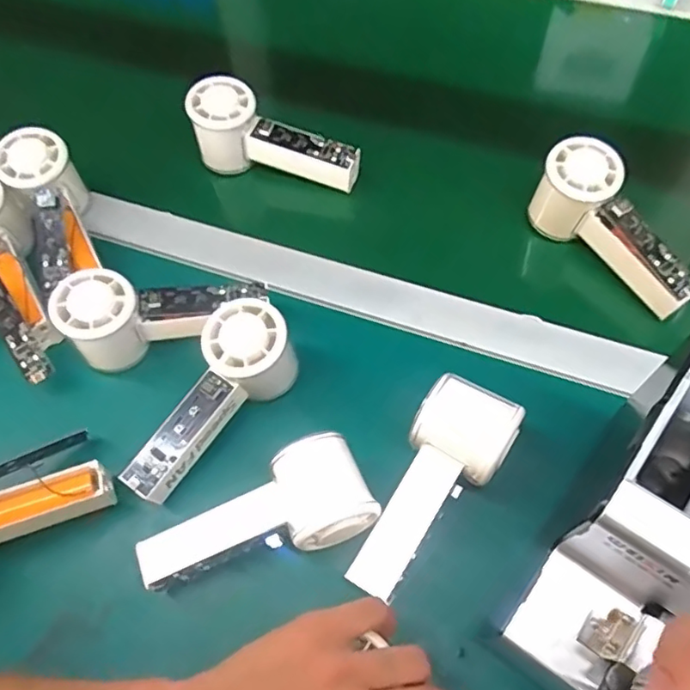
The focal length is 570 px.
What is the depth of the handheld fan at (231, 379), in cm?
39.9
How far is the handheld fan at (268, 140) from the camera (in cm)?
49.6
